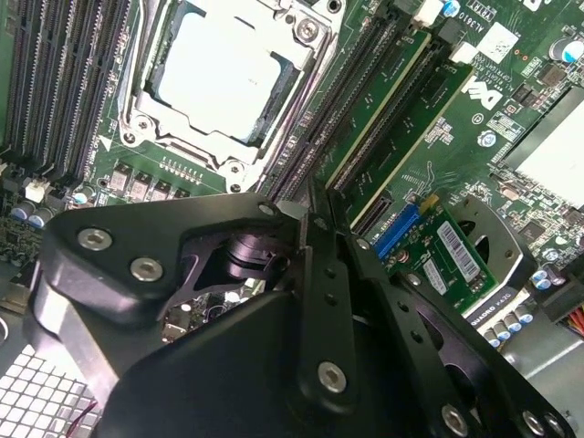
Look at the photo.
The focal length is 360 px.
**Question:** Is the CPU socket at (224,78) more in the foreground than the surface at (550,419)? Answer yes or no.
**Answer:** No

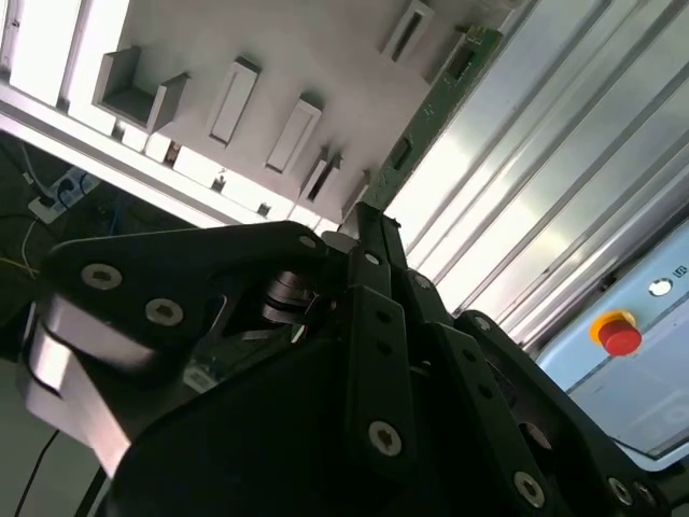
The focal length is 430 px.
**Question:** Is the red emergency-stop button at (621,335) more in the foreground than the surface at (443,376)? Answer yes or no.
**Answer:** No

